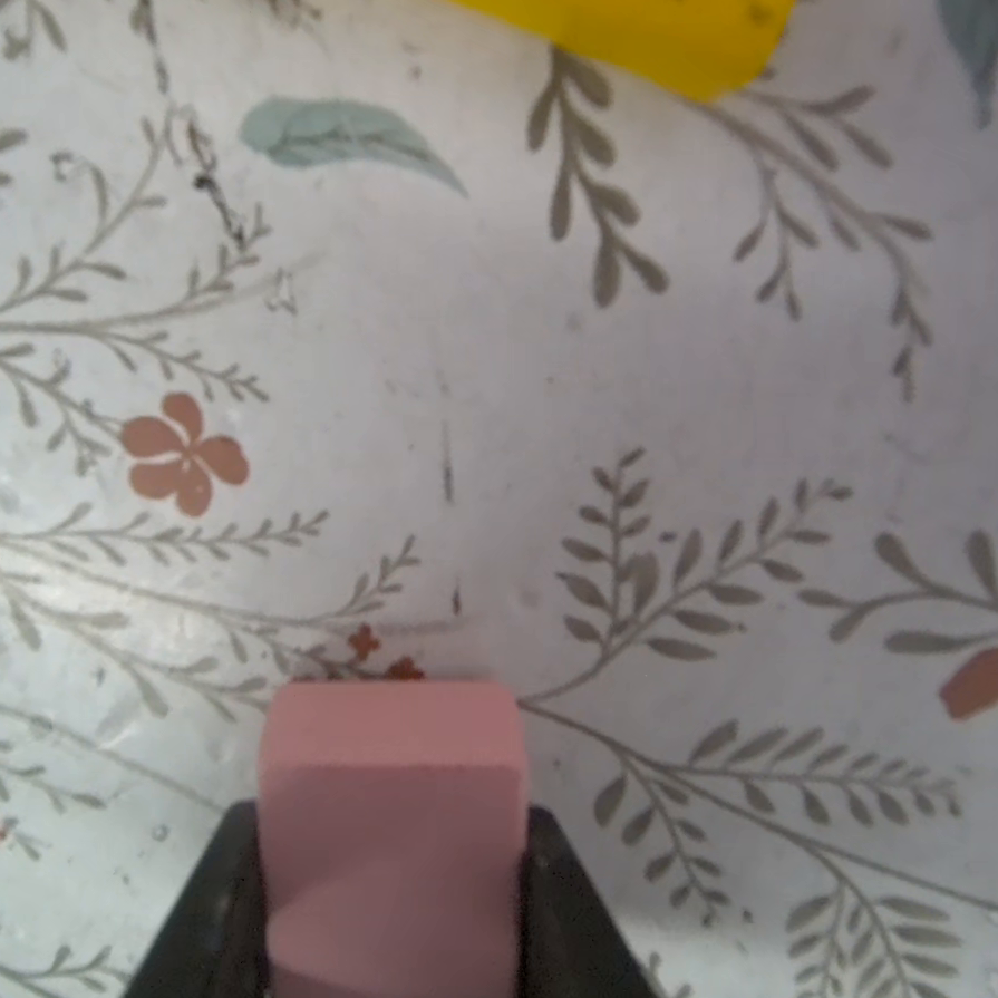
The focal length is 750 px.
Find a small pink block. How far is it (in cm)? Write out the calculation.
Location: (389, 764)
Endpoints: (267, 895), (519, 895)
Apparent span = 519 - 267 = 252 px
Real span ≈ 2.8 cm
Distance = focal length × real span / apparent span = 750 × 2.8 / 252 = 8.3 cm
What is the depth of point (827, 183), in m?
0.082
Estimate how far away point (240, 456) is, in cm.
9.0
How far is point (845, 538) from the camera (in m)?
0.090
